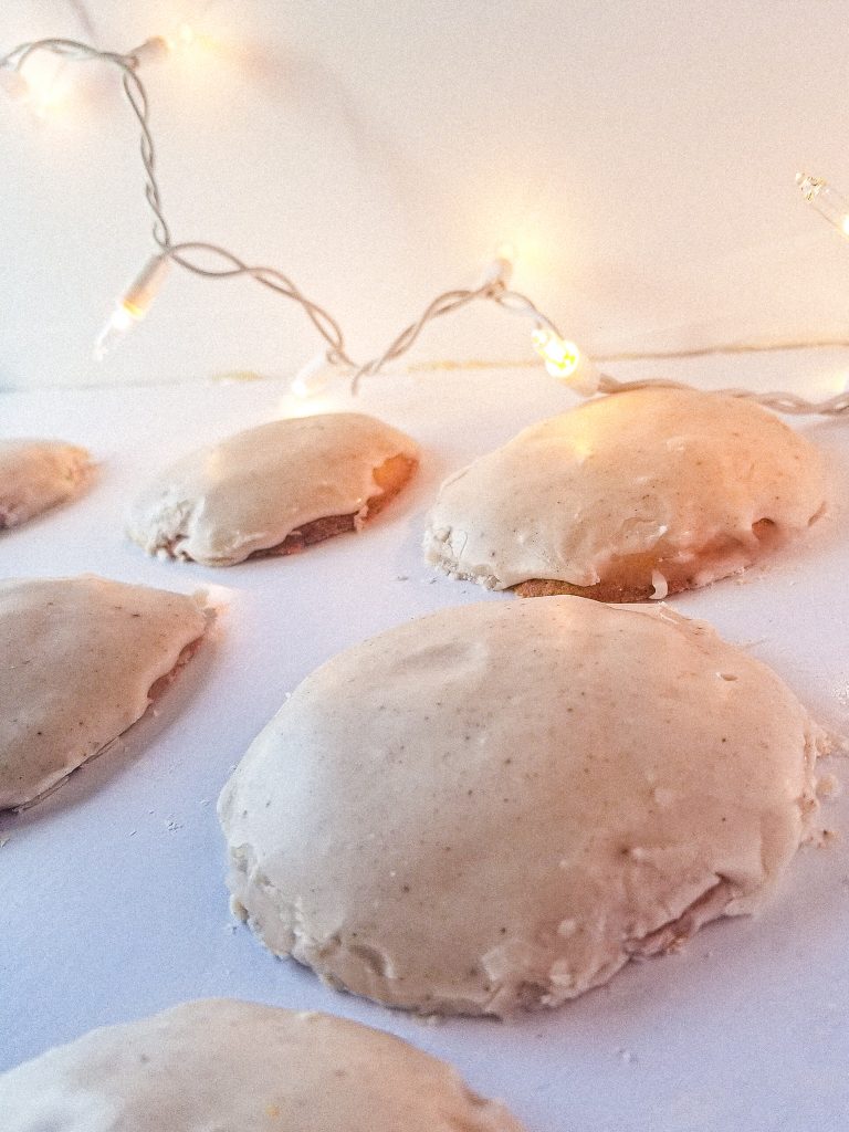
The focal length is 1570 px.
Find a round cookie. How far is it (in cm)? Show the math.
Position in the image: (517, 800)
Edge pixels: (232, 863), (820, 737)
Size in the image = sqrt((820 - 232)**2 + (863 - 737)**2) = 601 px
Actual size ~ 10.6 cm
Distance from the camera = focal length * actual size / size in the image = 1570 * 10.6 / 601 = 27.7 cm
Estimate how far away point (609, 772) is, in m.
0.274
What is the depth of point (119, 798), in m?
0.325
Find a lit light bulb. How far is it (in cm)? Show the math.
Position in the image: (133, 303)
Edge pixels: (95, 357), (167, 255)
Size in the image = sqrt((167 - 95)**2 + (357 - 255)**2) = 125 px
Actual size ~ 3.3 cm
Distance from the camera = focal length * actual size / size in the image = 1570 * 3.3 / 125 = 41.4 cm
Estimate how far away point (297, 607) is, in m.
0.371
